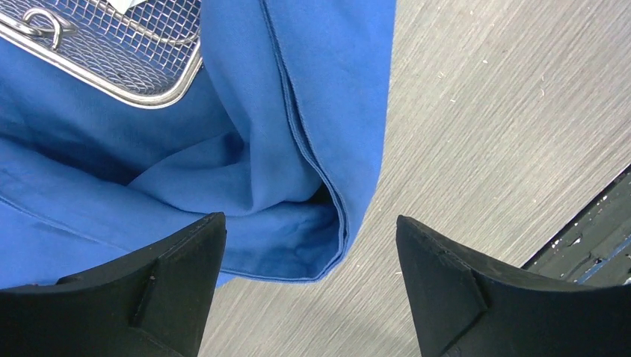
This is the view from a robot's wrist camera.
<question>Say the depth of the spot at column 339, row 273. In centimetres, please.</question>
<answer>31.7 centimetres.</answer>
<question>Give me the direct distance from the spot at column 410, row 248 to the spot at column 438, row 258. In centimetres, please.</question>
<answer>2.9 centimetres.</answer>
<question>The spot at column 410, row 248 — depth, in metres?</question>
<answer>0.127 metres.</answer>
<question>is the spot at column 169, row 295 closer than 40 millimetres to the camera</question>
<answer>No.</answer>
